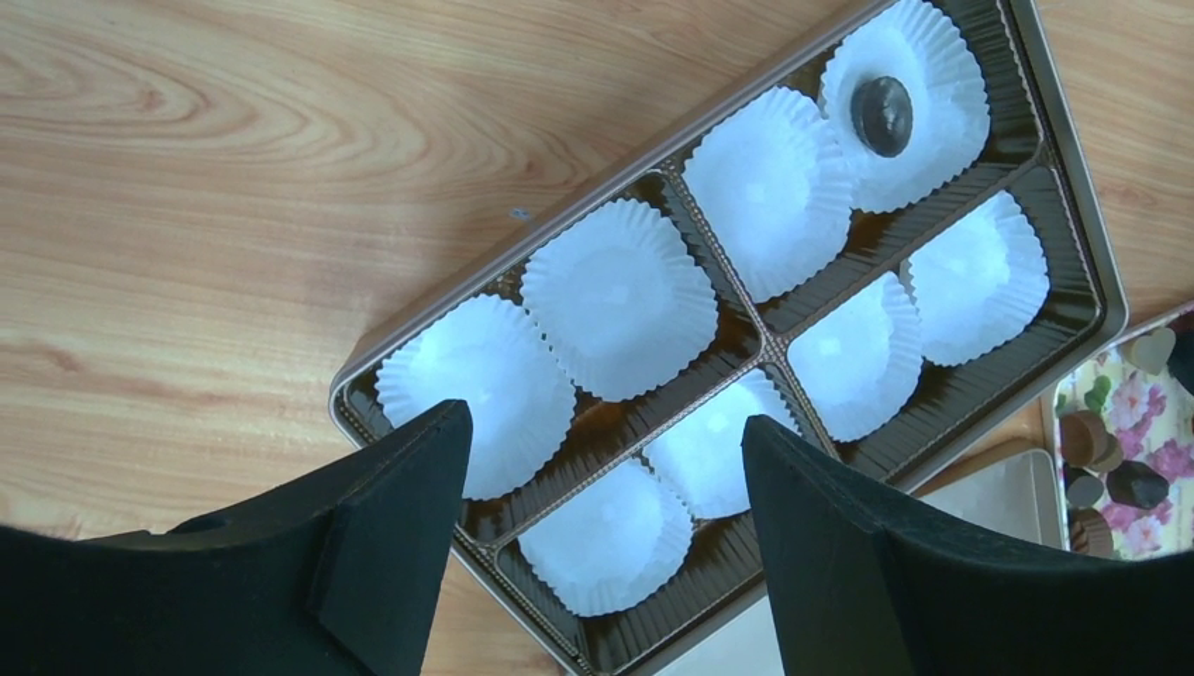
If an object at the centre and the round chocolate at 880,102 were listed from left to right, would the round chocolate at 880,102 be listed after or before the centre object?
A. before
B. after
B.
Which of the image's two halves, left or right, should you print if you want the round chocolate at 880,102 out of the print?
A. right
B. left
B.
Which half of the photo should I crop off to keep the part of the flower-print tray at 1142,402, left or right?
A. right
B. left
B.
